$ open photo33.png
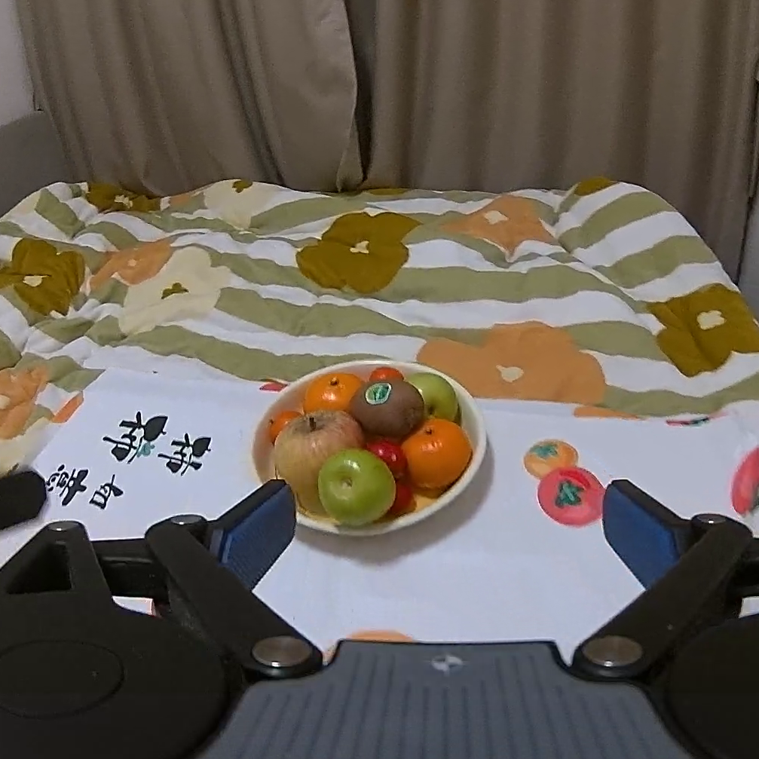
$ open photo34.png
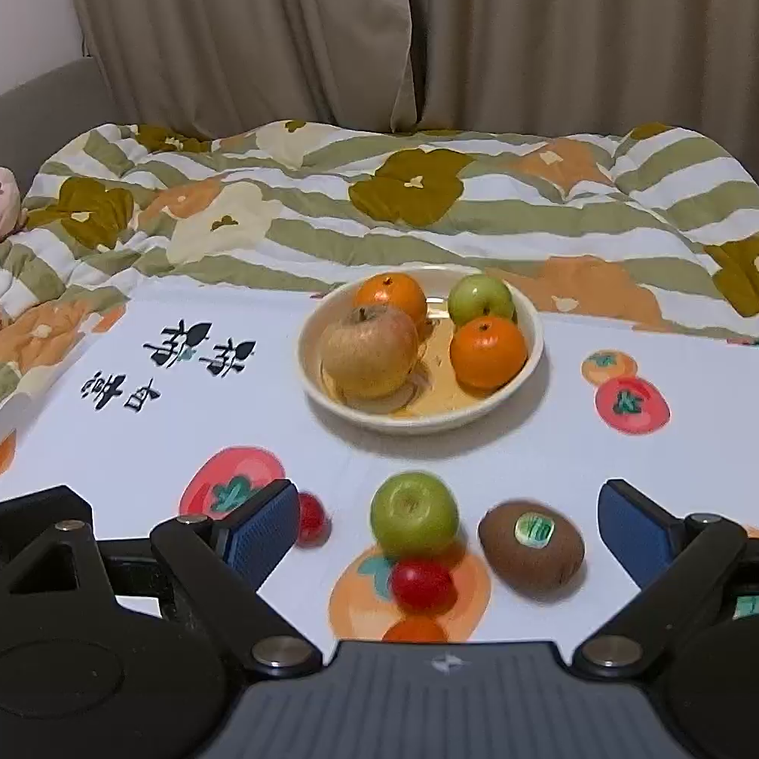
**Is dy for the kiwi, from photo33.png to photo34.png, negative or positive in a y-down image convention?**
positive

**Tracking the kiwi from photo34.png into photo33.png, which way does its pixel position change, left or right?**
left

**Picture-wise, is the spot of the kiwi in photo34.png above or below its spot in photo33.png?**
below

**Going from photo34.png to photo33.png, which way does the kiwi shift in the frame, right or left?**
left

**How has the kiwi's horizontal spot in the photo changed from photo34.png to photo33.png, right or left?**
left

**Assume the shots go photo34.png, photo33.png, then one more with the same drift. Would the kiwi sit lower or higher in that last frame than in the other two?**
higher

